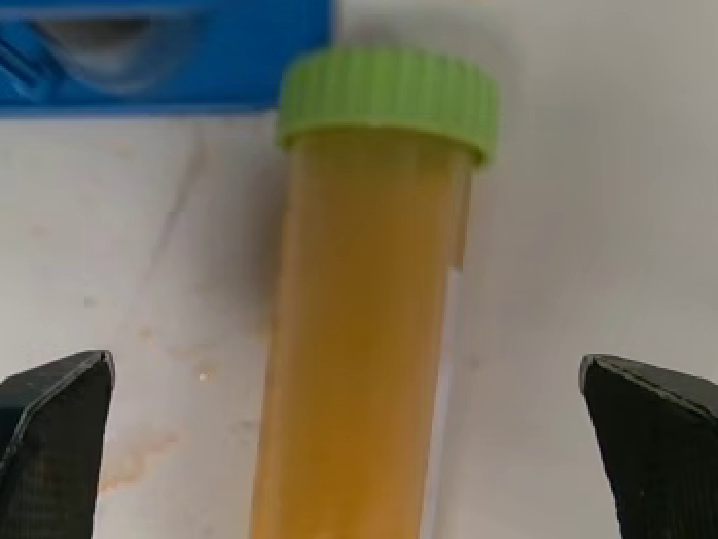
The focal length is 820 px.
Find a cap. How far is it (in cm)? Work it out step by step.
Position in the image: (408, 89)
Edge pixels: (283, 92), (499, 108)
Size in the image = √((499 − 283)² + (108 − 92)²) = 217 px
Real size ≈ 3.6 cm
Depth = focal length × real size / size in the image = 820 × 3.6 / 217 = 13.6 cm
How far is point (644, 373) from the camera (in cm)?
9.1
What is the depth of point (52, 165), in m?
0.166
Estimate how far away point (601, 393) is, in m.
0.098
